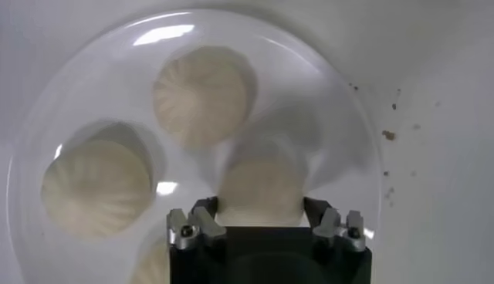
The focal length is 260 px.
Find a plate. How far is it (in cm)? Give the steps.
Pixel: (306, 109)
Edges: (10, 167), (365, 116)
Span in the image = sqrt((365 - 10)**2 + (167 - 116)**2) = 359 px
Real span ~ 32.5 cm
Distance from the camera = focal length * real span / span in the image = 260 * 32.5 / 359 = 23.5 cm
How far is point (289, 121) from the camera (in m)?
0.242
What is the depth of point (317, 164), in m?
0.244
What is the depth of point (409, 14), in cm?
25.5
